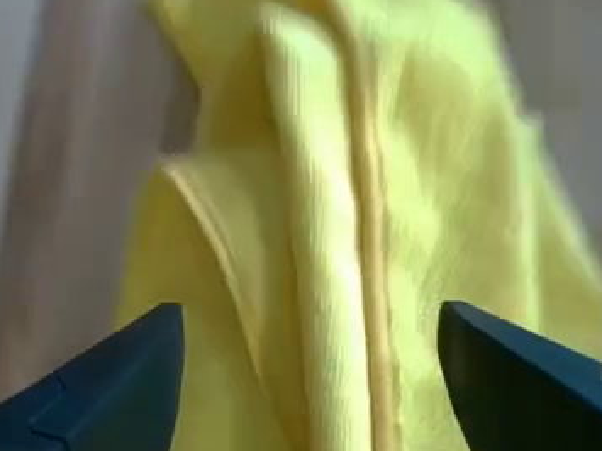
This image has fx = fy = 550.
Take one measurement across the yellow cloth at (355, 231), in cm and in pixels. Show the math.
Actual size ≈ 13.4 cm
Edge pixels: (132, 233), (580, 230)
Size in the image = √((580 − 132)² + (233 − 230)²) = 448 px
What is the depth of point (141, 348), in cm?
8.4
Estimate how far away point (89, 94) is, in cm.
17.3
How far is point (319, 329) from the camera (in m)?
0.131
